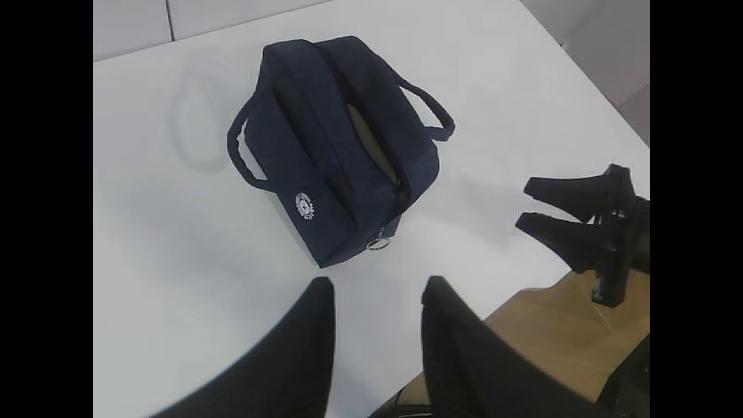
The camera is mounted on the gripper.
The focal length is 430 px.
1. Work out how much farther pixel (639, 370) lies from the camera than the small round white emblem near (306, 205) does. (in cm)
Around 9.6cm
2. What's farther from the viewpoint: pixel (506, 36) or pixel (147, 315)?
Pixel (506, 36)
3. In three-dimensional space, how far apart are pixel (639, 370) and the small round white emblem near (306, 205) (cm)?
Around 51.6cm
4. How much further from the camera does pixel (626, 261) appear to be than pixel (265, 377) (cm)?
Around 32.2cm
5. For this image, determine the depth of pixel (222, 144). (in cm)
Around 59.3cm
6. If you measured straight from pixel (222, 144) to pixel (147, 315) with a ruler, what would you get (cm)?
Around 23.6cm
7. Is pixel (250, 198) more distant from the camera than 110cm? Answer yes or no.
No
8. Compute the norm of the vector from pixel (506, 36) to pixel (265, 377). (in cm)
Around 92.9cm
